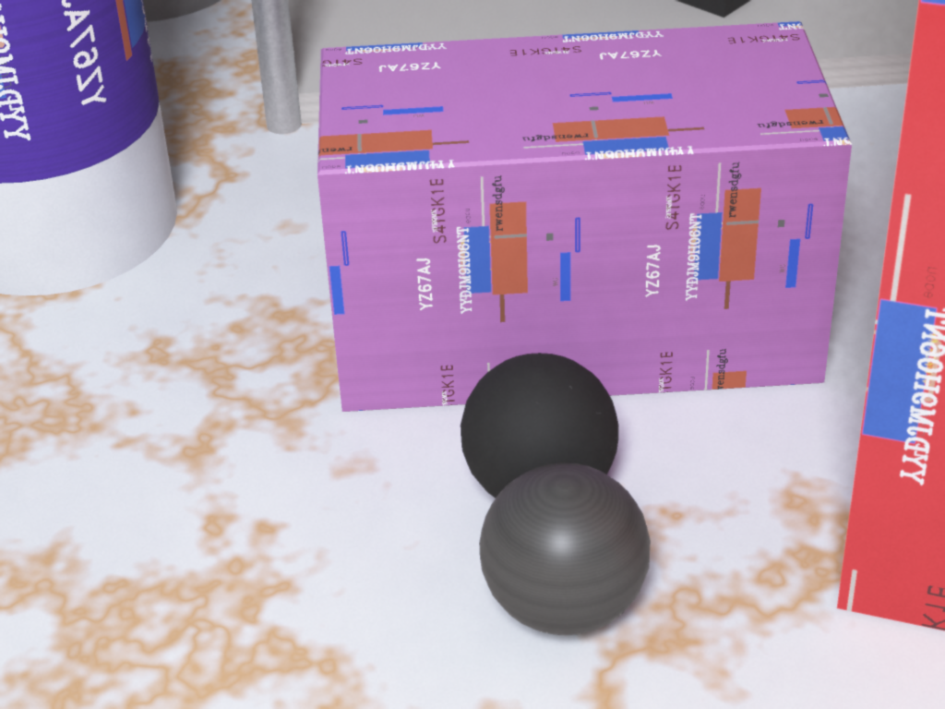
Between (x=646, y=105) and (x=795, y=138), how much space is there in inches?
1.57

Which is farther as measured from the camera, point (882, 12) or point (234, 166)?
point (882, 12)

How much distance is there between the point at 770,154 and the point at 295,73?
206mm

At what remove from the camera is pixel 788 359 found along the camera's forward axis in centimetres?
48.2

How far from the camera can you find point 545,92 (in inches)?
18.23

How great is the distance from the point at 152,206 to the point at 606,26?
183 millimetres

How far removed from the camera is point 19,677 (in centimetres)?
41.5

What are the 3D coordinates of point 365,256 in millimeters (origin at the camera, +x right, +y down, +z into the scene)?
(-27, -25, 453)

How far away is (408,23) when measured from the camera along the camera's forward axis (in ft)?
2.080

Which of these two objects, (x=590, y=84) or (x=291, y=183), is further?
(x=291, y=183)

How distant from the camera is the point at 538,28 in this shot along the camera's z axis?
62.8 centimetres

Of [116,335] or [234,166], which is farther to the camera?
[234,166]

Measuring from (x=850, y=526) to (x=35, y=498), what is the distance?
208 mm

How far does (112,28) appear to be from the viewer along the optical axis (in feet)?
1.637

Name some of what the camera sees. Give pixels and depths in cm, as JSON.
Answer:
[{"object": "box", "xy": [580, 210], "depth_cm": 44.8}]

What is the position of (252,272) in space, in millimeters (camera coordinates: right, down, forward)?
(-67, -25, 538)

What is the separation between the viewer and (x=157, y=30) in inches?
26.01

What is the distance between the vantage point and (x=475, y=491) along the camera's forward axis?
1.508ft
